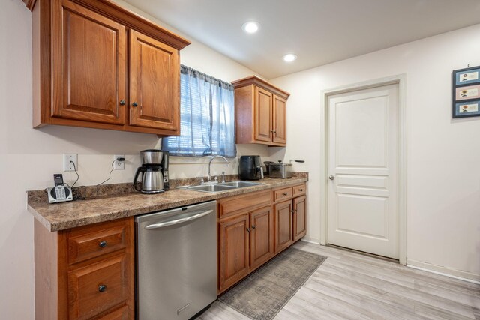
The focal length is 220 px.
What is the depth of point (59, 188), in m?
1.436
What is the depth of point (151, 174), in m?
1.782
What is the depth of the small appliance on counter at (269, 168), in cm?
349.4
